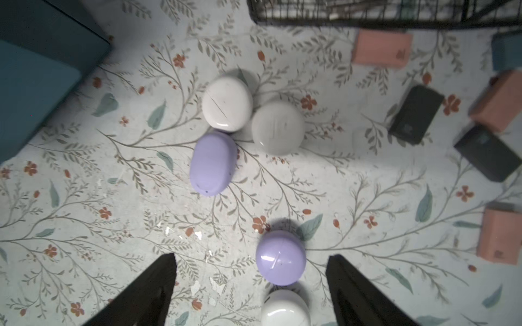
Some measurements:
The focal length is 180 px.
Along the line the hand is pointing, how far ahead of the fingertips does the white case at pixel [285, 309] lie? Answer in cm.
Roughly 4 centimeters.
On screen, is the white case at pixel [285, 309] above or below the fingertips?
Below.
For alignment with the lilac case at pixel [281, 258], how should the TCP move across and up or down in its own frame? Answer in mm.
Right 25 millimeters; down 67 millimeters.
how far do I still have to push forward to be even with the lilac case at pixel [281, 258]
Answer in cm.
Roughly 5 centimeters.
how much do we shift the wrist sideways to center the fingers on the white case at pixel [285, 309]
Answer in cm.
Right 3 centimeters.
